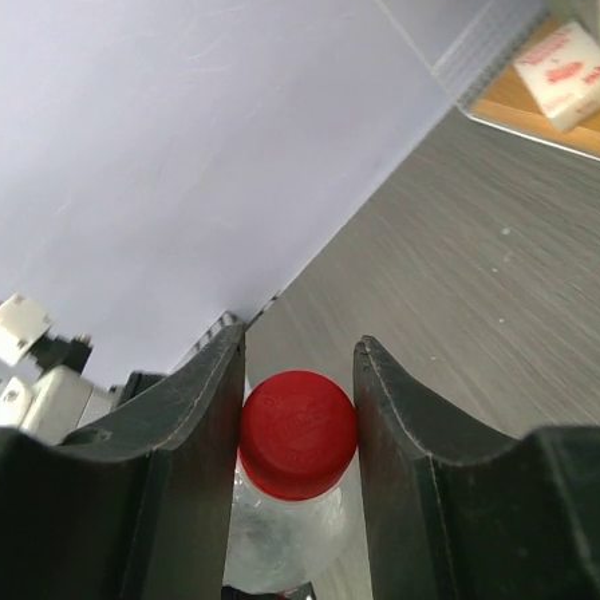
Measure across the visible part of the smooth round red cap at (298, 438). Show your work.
Actual size ≈ 3.1 cm
Edges: (298, 371), (298, 500)
Apparent size = 500 - 371 = 129 px
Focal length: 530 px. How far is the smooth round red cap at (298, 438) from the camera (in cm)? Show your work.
Depth = focal length · actual size / apparent size = 530 · 3.1 / 129 = 12.7 cm
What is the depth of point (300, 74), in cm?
65.5
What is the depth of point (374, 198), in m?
0.69
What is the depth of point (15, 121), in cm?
59.6
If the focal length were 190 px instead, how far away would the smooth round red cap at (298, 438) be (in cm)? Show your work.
Depth = focal length · actual size / apparent size = 190 · 3.1 / 129 = 4.6 cm
